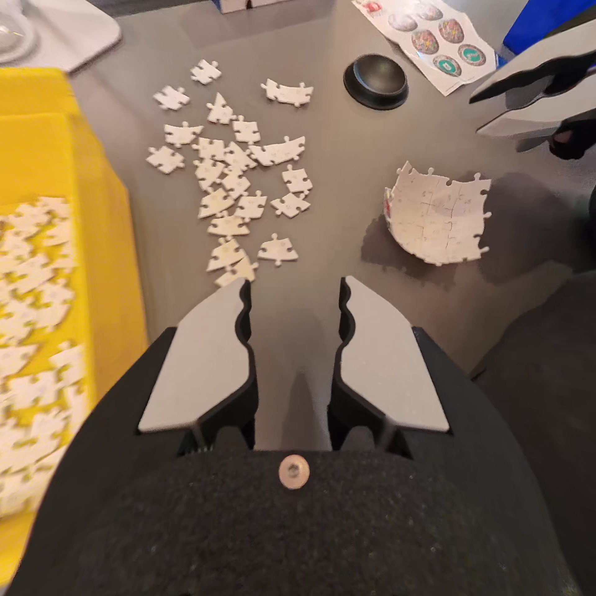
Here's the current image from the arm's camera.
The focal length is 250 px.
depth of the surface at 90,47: 29 centimeters
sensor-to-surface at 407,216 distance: 28 centimeters
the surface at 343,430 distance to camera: 22 centimeters
